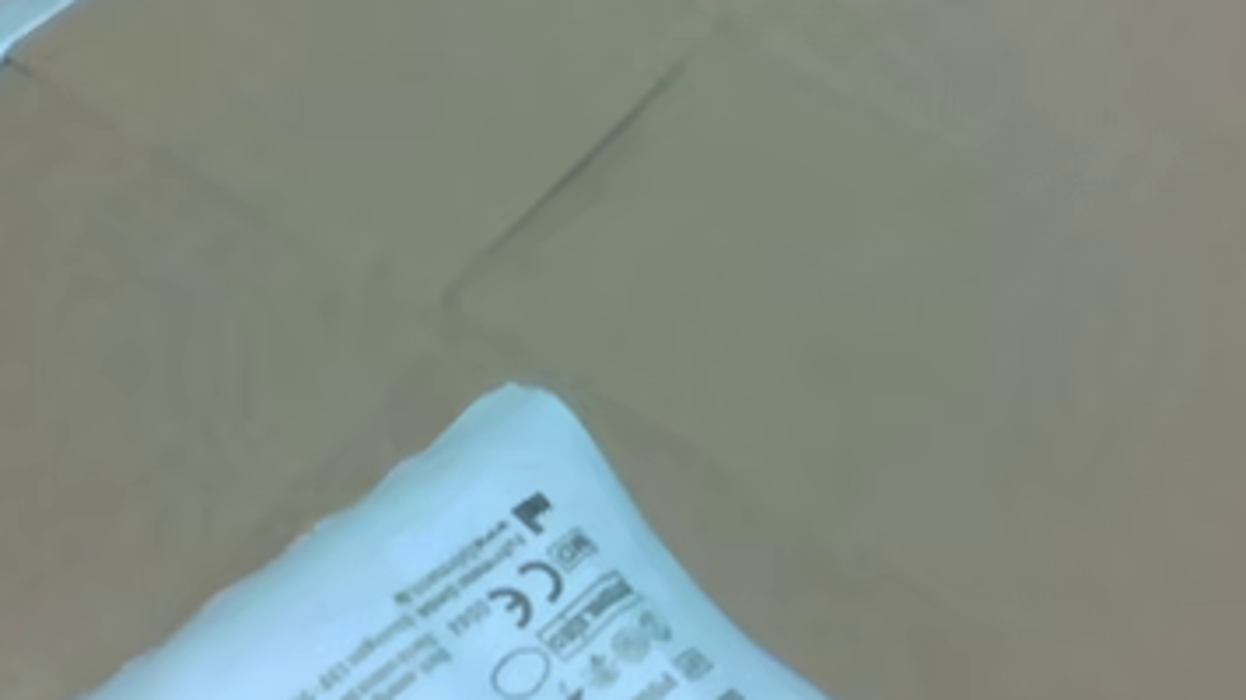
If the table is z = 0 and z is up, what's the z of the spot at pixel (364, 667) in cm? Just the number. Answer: 3.4
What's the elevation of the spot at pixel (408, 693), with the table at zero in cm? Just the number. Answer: 3.4
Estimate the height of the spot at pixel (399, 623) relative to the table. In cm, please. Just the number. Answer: 3.4
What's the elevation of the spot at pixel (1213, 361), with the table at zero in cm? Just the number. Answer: 0.0
